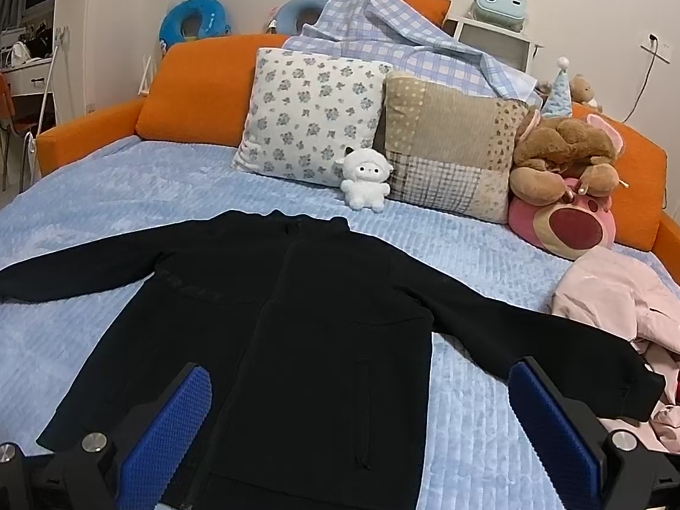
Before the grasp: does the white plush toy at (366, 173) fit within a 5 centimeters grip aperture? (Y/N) N
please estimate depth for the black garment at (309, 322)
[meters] The black garment at (309, 322) lies at roughly 0.554 meters from the camera.
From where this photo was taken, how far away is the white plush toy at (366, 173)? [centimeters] The camera is separated from the white plush toy at (366, 173) by 94.5 centimeters.
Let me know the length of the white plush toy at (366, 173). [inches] The length of the white plush toy at (366, 173) is about 6.4 inches.
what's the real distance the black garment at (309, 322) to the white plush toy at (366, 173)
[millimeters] Straight-line distance, the black garment at (309, 322) to the white plush toy at (366, 173): 513 millimeters.
